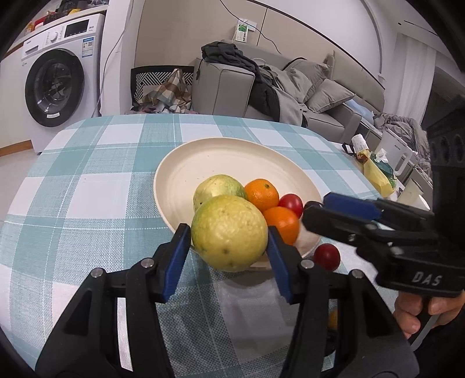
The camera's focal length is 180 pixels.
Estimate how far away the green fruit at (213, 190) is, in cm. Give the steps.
Real size ~ 4.3 cm
Edges: (193, 196), (241, 184)
Size in the image = sqrt((241 - 193)**2 + (196 - 184)**2) = 49 px
Distance from the camera = focal length * real size / size in the image = 180 * 4.3 / 49 = 15.8 cm
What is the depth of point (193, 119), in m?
0.360
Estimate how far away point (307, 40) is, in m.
1.276
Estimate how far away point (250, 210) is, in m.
0.105
